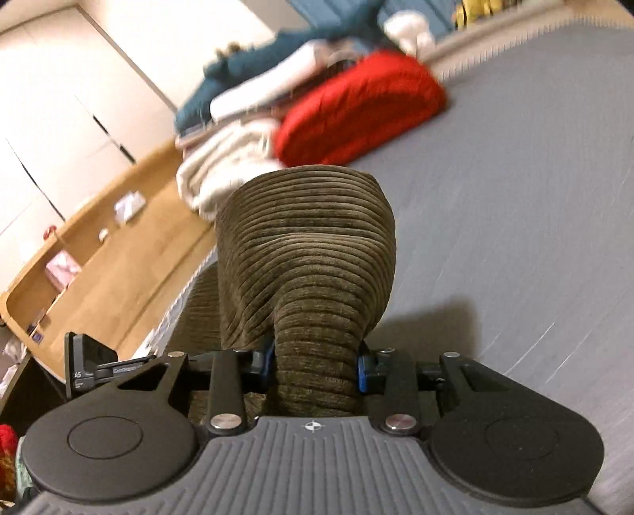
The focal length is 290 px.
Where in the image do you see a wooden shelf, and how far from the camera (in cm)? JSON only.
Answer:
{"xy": [99, 258], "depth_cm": 101.2}

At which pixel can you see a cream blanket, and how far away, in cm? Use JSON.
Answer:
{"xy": [226, 159], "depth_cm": 113.2}

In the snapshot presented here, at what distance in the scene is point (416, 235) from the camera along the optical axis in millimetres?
432

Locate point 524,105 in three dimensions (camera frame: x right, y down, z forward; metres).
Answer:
(0.444, -0.351, 0.453)

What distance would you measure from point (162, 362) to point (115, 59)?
2.04 m

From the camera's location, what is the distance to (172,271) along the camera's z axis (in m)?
1.23

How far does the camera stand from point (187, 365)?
0.09 m

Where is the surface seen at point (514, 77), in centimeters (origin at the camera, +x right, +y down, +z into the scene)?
(56.3, -54.8, 57.6)

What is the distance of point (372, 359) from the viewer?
98 millimetres

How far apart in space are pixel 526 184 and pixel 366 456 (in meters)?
0.42

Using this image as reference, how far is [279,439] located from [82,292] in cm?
127.0

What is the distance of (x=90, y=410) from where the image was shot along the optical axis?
0.05 m

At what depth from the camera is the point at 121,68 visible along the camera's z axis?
3.838 ft

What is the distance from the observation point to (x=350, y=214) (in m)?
0.13

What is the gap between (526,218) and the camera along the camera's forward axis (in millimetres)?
288

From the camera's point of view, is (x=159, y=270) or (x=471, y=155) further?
(x=159, y=270)

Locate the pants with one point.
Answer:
(309, 246)

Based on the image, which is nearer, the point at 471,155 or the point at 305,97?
the point at 471,155

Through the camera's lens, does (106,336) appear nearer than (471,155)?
No

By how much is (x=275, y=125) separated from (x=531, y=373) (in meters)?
1.09
